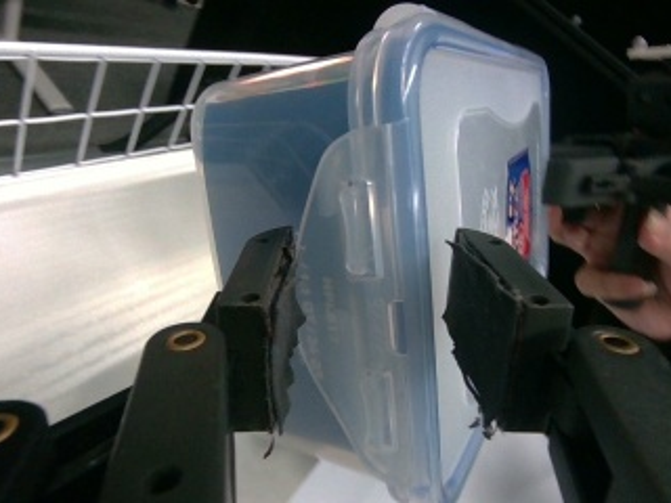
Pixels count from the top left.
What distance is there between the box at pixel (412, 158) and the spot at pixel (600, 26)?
Roughly 117.2 cm

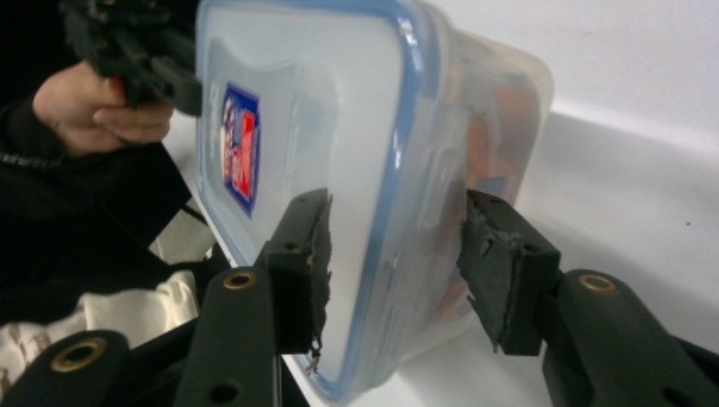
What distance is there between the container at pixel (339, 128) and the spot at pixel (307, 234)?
Roughly 3.5 cm

